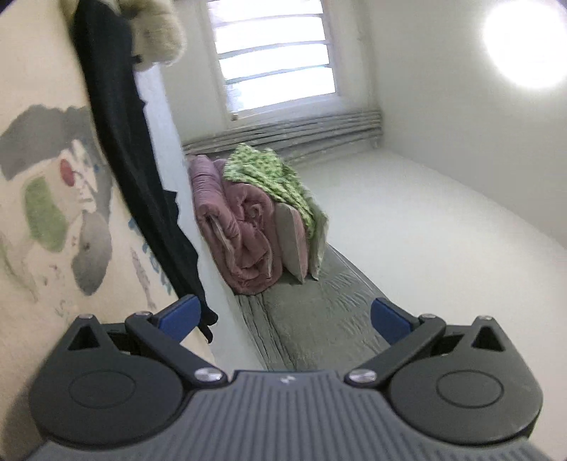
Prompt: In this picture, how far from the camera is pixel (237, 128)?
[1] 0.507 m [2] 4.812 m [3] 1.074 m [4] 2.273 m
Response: [4]

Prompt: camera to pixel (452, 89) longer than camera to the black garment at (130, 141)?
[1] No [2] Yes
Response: [2]

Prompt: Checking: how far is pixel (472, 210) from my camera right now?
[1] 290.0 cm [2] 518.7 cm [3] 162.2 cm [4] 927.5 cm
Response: [3]

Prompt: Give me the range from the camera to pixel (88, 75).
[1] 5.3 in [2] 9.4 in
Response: [1]

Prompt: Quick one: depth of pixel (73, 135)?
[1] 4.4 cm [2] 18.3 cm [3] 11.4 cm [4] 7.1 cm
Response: [3]

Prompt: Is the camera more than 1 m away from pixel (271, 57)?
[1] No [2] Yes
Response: [2]

